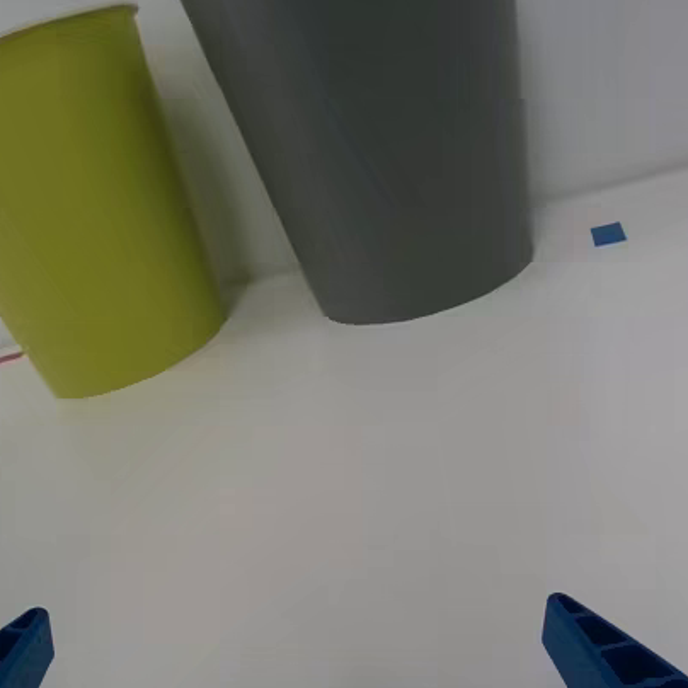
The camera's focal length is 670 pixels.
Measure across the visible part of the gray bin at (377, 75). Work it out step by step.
Real span: about 16.6 cm
Opposite edges: (231, 110), (518, 89)
Apparent span = sqrt((518 - 231)^2 + (110 - 89)^2) = 288 px
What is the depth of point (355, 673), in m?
0.21
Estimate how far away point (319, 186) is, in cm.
38.9
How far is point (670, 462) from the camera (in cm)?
23.8
